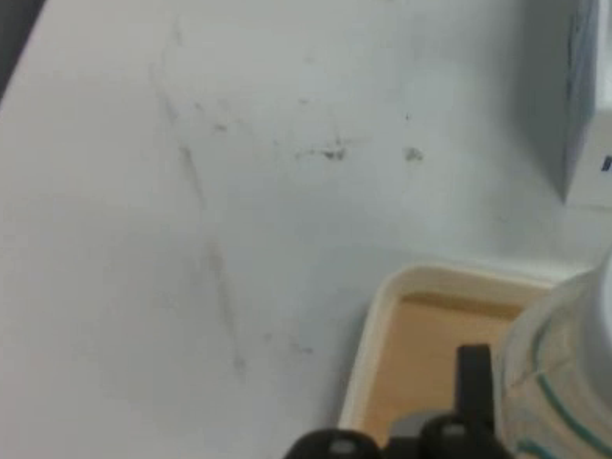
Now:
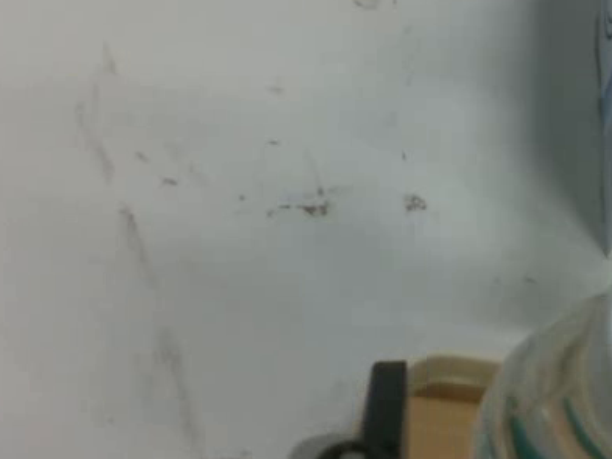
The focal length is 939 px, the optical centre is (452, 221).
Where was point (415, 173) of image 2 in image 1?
[415, 131]
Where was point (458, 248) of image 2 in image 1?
[446, 191]
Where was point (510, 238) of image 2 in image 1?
[487, 186]
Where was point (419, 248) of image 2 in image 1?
[415, 189]
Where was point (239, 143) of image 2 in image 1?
[276, 101]
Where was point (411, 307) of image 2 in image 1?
[405, 234]
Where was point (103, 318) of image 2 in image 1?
[164, 229]
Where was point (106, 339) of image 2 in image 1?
[165, 245]
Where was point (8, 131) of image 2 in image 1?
[94, 82]
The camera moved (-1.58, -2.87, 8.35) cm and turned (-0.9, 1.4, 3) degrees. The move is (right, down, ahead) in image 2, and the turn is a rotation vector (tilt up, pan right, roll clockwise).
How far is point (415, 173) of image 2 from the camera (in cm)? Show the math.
Match in image 1: (415, 131)
Lens distortion: small
With the camera's turn undone = (415, 131) rotated by (0.9, -1.4, -3) degrees = (387, 119)
Shift in y = 119 − 173 = -54 px
Pixels from centre = 119 − 221 = -102 px
Depth = (focal length × move down − pixels from centre × move ahead) ÷ shift = (939 × (-2.87) − (-102) × 8.35) ÷ (-54) = (-2694.93 − (-851.7)) ÷ (-54) = -1843.23 ÷ (-54) = 34.1 cm
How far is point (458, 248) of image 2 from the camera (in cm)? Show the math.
Match in image 1: (446, 191)
Lens distortion: small
With the camera's turn undone = (446, 191) rotated by (0.9, -1.4, -3) degrees = (421, 177)
Shift in y = 177 − 248 = -71 px
Pixels from centre = 177 − 221 = -44 px
Depth = (focal length × move down − pixels from centre × move ahead) ÷ shift = (939 × (-2.87) − (-44) × 8.35) ÷ (-71) = (-2694.93 − (-367.4)) ÷ (-71) = -2327.53 ÷ (-71) = 32.8 cm
